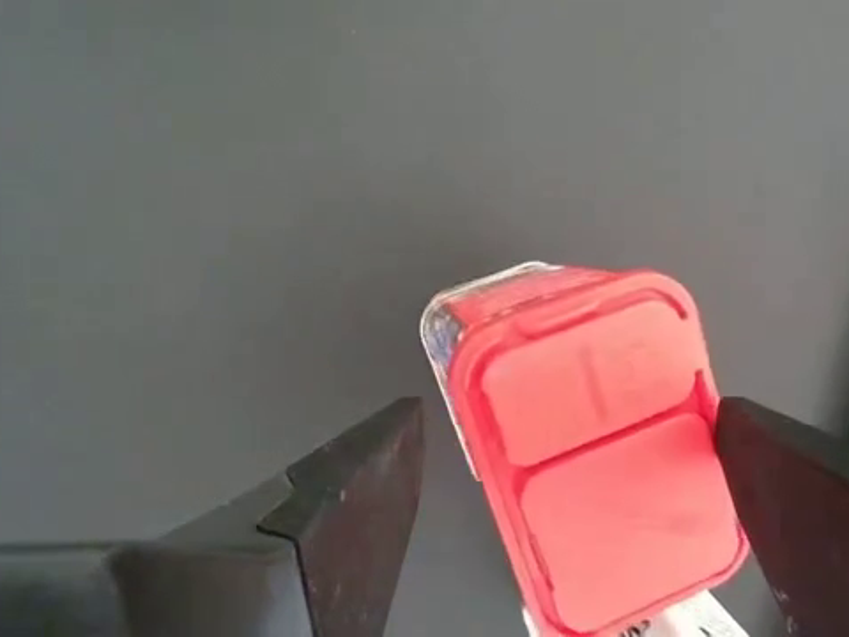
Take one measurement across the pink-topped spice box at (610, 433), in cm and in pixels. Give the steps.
Physical size ≈ 4.6 cm
Edges: (481, 482), (717, 394)
Apparent size = √((717 − 481)² + (482 − 394)²) = 252 px
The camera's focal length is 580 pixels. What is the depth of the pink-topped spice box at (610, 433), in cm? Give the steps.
Depth = focal length × physical size / apparent size = 580 × 4.6 / 252 = 10.6 cm
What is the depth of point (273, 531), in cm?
6.1
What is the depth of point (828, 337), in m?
0.21
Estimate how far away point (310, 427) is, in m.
0.17
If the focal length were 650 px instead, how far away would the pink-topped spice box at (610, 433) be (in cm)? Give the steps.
Depth = focal length × physical size / apparent size = 650 × 4.6 / 252 = 11.9 cm
